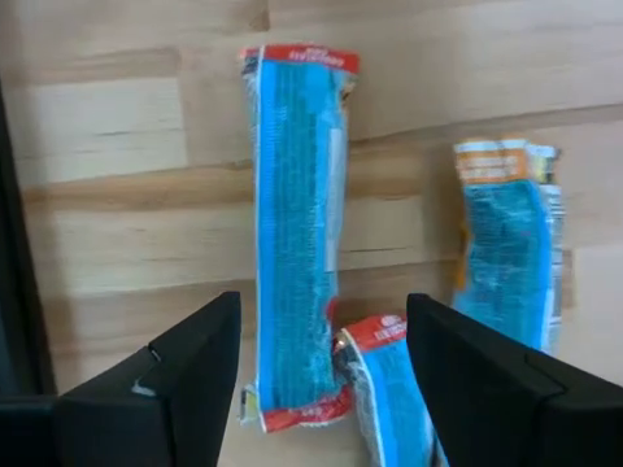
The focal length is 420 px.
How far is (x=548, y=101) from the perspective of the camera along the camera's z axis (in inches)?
5.92

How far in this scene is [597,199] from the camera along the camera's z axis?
0.15m

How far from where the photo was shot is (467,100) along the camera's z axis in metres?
0.15

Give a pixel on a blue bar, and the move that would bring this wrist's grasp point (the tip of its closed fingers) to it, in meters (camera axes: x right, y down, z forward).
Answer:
(295,234), offset (-0.008, -0.020, 0.020)

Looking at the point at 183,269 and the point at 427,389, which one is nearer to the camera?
the point at 427,389

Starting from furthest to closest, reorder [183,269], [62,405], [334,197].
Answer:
1. [183,269]
2. [334,197]
3. [62,405]

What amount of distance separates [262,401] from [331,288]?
0.139 feet

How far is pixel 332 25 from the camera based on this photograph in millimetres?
146

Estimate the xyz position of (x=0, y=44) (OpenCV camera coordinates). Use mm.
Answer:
(-112, -68, 144)

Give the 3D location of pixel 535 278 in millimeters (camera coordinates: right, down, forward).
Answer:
(70, 14, 135)

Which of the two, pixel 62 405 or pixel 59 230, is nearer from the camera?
pixel 62 405

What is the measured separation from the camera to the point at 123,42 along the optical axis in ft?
0.47

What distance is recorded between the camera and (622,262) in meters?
0.16

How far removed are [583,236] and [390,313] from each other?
0.243 feet

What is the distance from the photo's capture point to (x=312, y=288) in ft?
0.43

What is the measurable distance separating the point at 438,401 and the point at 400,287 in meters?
0.07

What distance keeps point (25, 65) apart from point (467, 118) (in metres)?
0.16

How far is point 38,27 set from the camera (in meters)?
0.14
